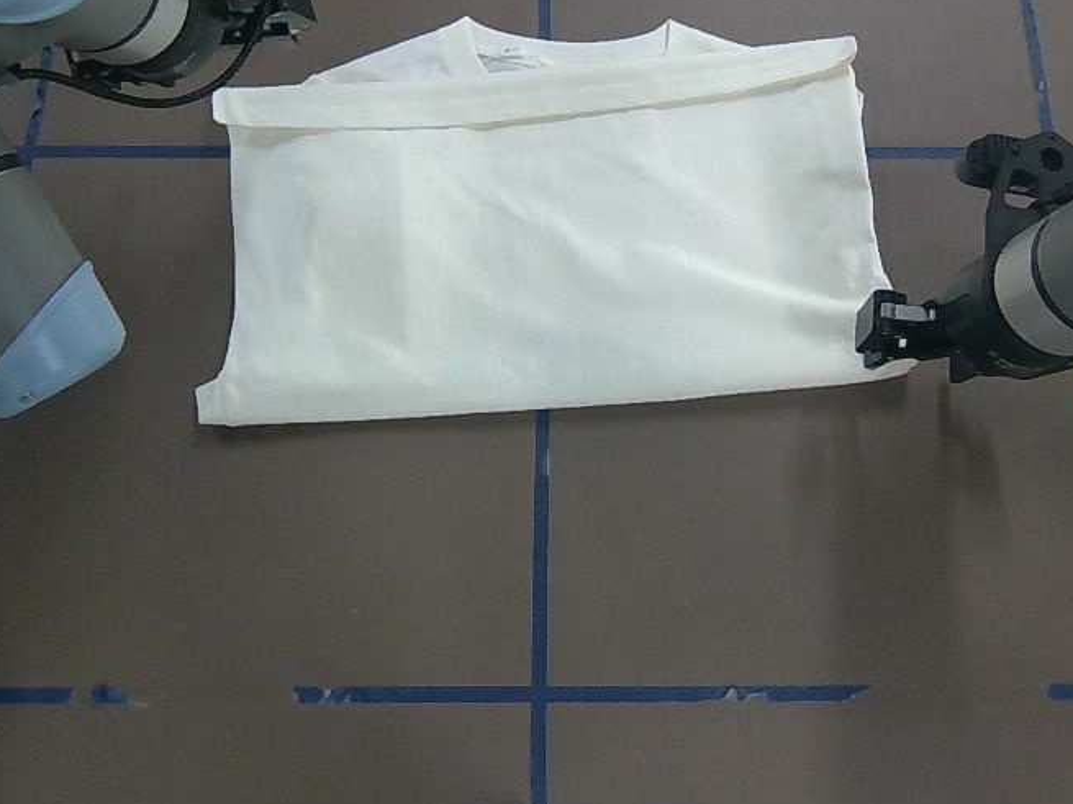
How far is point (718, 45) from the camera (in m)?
0.924
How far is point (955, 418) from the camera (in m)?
0.826
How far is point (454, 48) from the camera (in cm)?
92.4
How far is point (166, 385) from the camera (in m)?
0.828
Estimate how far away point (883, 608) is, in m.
0.783
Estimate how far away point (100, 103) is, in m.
0.907
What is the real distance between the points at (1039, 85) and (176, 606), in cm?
76.4
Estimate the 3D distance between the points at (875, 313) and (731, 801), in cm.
32.7
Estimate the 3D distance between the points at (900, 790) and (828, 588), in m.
0.132
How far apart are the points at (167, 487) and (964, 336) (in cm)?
54.0
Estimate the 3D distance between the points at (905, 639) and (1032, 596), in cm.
9.6
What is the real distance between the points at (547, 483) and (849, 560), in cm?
21.5
